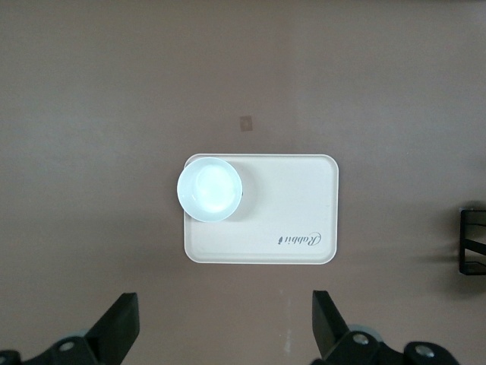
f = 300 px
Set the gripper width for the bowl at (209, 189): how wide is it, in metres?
0.119m
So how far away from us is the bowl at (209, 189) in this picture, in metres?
About 0.575m from the camera.
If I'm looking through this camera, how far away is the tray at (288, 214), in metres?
Around 0.591m.
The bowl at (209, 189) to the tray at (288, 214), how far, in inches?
About 6.5in.
